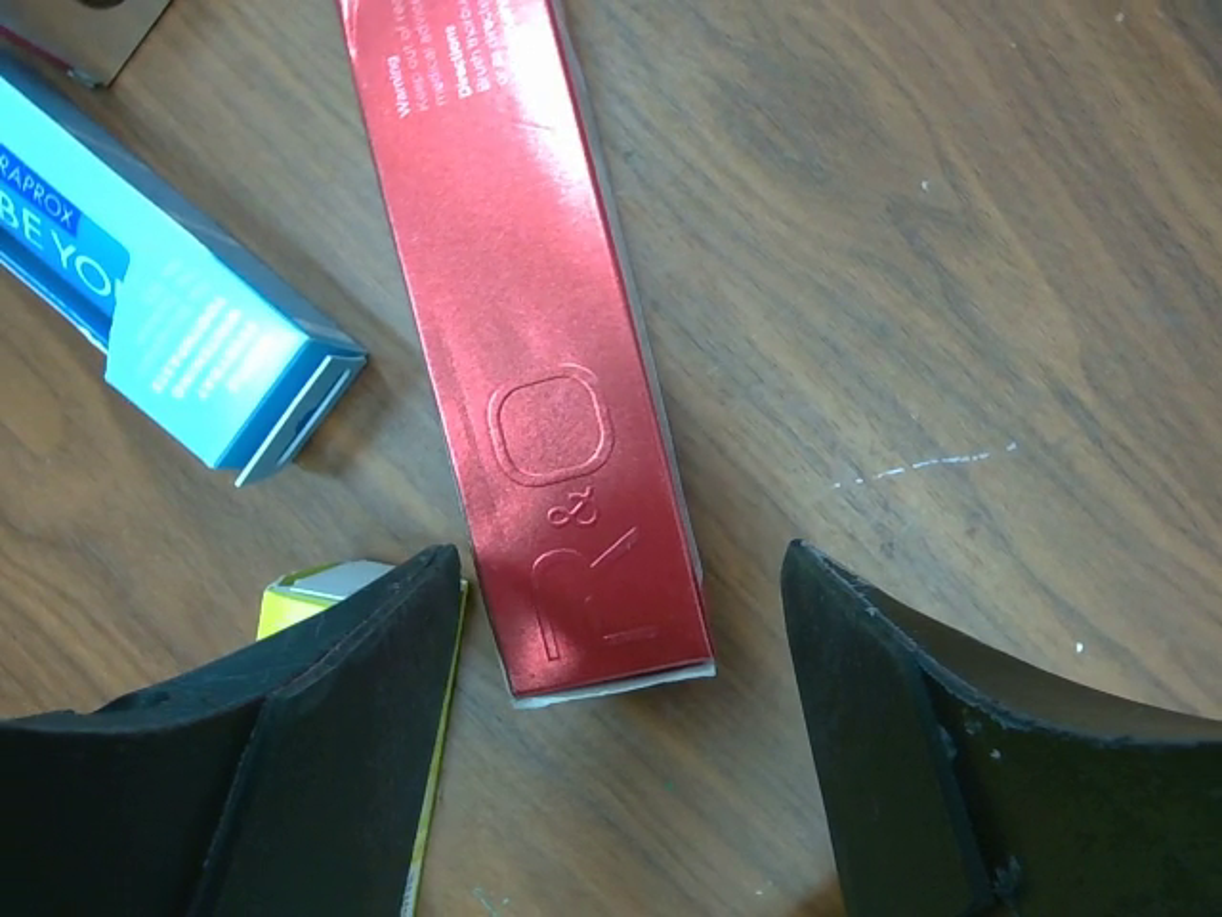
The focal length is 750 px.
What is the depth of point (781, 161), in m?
0.182
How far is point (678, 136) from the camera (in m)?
0.183
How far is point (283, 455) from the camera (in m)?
0.181
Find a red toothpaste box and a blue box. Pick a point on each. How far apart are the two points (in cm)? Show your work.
Red toothpaste box: pixel (468, 85), depth ≈ 14.2 cm
Blue box: pixel (214, 344), depth ≈ 15.9 cm
Difference across the image ≈ 7.4 cm
Depth difference = 15.9 − 14.2 = 1.7 cm
Distance = √(difference across the image² + depth difference²) = √(7.4² + 1.7²) = 7.6 cm
